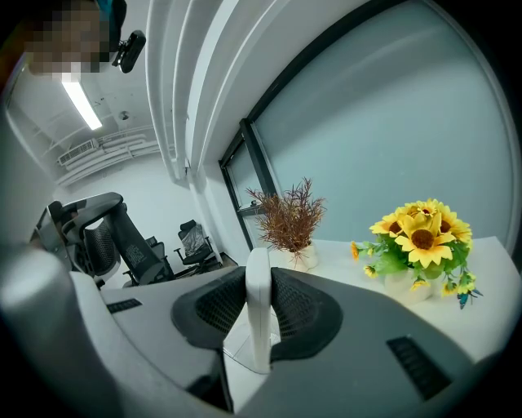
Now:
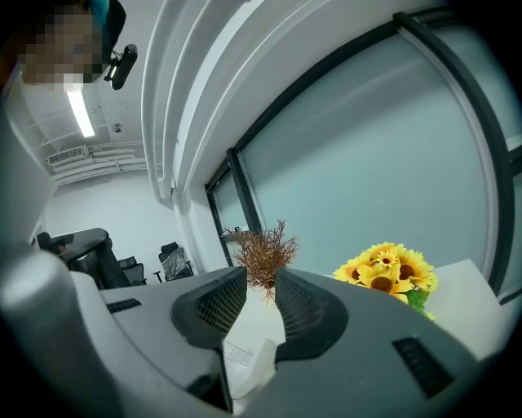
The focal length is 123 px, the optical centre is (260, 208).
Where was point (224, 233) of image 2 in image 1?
[241, 207]
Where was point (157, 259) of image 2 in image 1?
[176, 237]
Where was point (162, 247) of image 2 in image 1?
[181, 226]
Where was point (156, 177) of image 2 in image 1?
[169, 158]
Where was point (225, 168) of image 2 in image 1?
[238, 141]
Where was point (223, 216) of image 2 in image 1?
[239, 191]
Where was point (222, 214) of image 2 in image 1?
[237, 188]
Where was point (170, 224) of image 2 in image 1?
[186, 202]
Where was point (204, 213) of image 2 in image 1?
[220, 189]
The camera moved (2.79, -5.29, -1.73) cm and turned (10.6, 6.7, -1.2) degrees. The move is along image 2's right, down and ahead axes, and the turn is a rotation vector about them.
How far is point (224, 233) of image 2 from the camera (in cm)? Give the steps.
In image 1: (241, 207)
Lens distortion: small
Without the rotation = (241, 207) rotated by (-10.6, -6.7, 1.2) degrees = (225, 230)
Disparity in y = 230 − 233 = -3 px, too small to triangulate
Depth by eye ≈ 179.0 cm
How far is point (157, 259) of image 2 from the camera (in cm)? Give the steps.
In image 1: (176, 237)
Lens distortion: too large to triangulate
Depth by eye ≈ 191.5 cm
